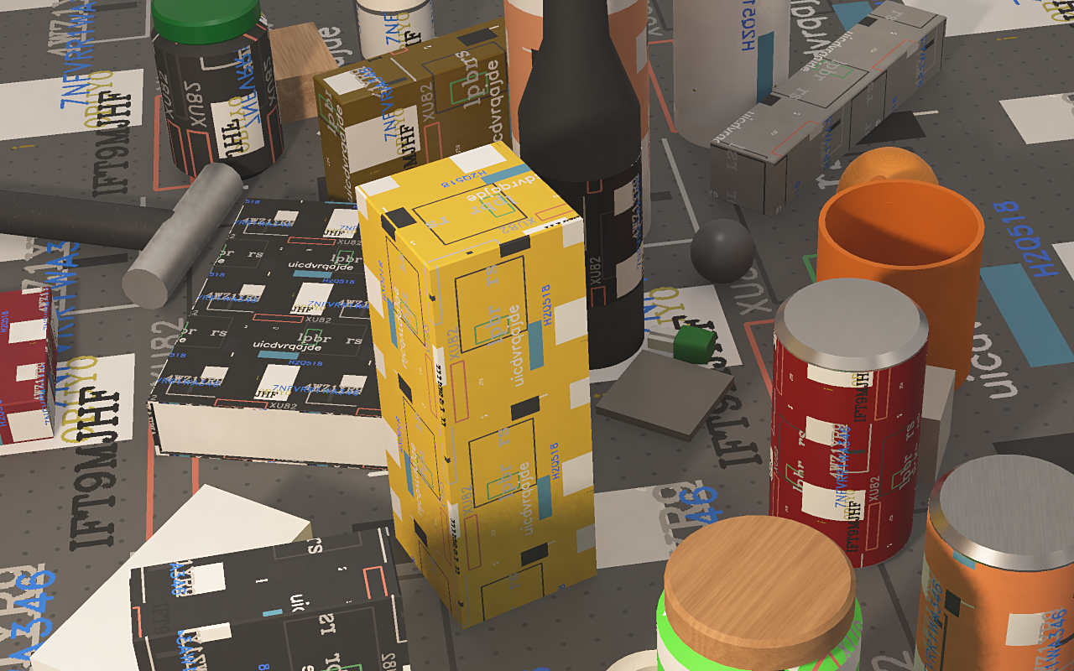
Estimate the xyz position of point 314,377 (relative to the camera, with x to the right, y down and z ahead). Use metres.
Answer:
(-0.110, 0.021, 1.011)

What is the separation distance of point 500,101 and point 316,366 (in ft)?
0.75

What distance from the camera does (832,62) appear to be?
123.1 cm

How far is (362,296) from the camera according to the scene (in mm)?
1064

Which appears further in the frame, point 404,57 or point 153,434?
point 404,57

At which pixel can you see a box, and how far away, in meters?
[826, 108], 1.188 meters

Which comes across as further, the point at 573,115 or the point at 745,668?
the point at 573,115

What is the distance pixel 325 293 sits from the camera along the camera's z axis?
42.06 inches

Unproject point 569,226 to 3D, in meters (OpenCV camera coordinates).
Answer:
(0.013, -0.044, 0.820)

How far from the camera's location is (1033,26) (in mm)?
1332

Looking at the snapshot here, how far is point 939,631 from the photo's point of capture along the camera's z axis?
80.1 centimetres

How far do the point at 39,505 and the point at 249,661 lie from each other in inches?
12.71

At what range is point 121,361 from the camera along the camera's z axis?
1086 millimetres

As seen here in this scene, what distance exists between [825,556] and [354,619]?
166mm

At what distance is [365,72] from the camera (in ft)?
3.74

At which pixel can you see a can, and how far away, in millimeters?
(848, 414), 874 millimeters

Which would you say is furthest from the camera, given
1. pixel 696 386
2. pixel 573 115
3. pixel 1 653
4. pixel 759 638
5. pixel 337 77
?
pixel 337 77

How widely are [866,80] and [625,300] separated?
0.26m

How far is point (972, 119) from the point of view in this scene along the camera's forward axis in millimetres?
1243
